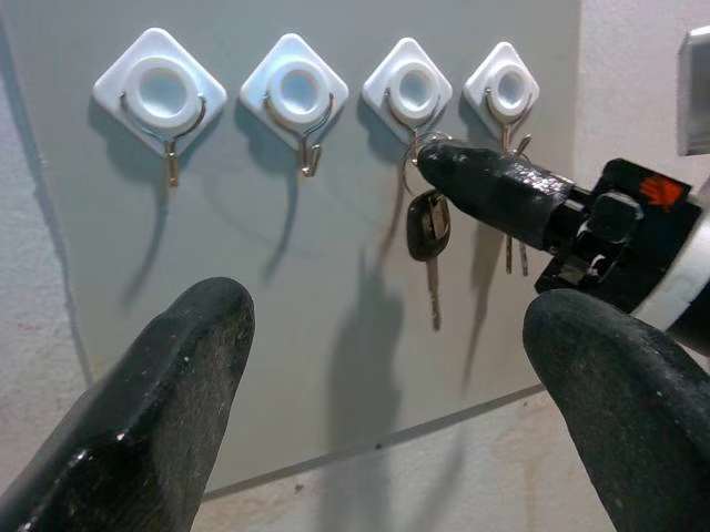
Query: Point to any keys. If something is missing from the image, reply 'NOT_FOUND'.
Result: (429, 238)
